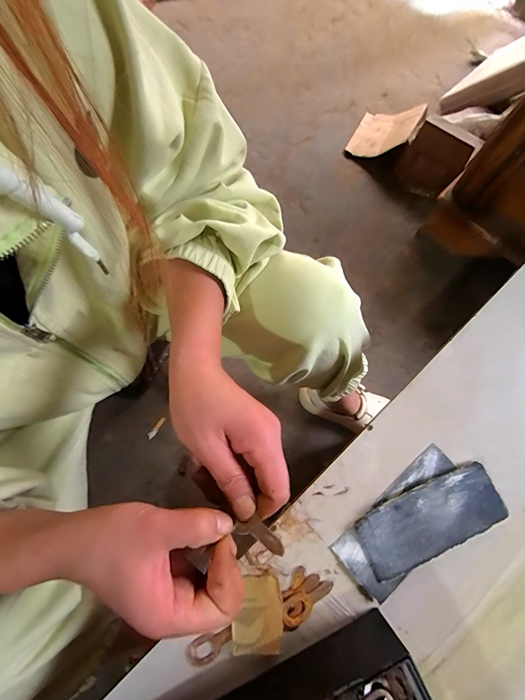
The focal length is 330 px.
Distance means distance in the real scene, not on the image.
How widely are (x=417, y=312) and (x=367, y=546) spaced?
66.5cm

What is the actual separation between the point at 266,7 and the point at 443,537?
1.579 meters

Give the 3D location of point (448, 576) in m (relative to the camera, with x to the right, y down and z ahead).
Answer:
(0.165, 0.201, 0.289)

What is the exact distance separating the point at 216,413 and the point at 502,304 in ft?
1.146

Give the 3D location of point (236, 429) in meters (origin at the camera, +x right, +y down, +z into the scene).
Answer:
(-0.018, 0.054, 0.223)

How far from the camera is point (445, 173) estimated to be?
814mm

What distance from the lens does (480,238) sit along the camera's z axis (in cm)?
75.2

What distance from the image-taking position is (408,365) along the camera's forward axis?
79.7cm

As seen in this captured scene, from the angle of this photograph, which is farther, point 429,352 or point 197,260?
point 429,352

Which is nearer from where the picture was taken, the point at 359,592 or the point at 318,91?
the point at 359,592

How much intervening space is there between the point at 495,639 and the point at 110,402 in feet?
2.444

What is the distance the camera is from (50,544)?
209 mm

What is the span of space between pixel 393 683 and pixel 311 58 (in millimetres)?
1358

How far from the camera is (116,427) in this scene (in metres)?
0.753

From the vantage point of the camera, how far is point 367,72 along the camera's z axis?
1.048 meters

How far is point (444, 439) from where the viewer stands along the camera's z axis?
0.321 metres

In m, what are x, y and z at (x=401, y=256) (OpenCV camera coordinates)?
(0.371, -0.249, 0.869)

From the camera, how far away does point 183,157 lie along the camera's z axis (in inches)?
10.91

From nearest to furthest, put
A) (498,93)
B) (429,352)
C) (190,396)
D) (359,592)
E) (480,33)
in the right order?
(190,396)
(359,592)
(429,352)
(498,93)
(480,33)

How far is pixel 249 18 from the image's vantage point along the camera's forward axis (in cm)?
113.0

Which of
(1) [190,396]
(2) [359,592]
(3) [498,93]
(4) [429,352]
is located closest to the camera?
(1) [190,396]

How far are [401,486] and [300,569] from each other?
12.0cm

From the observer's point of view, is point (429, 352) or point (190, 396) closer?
point (190, 396)
